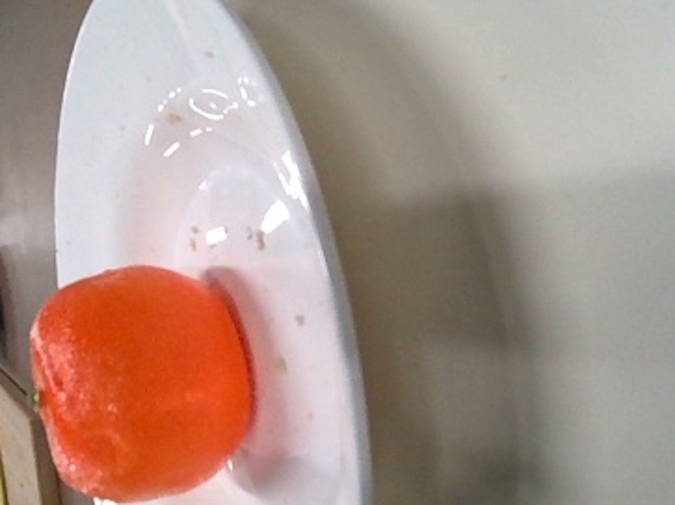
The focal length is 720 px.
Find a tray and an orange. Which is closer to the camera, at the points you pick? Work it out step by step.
Tray: at (625, 218), depth ≈ 10.7 cm
Orange: at (136, 385), depth ≈ 19.2 cm
Comparison: 10.7 < 19.2
Answer: tray
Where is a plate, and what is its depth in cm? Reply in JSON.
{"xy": [177, 106], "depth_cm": 20.9}
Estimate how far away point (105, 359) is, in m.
0.191
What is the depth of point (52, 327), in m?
0.198
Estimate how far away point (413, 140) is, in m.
0.146
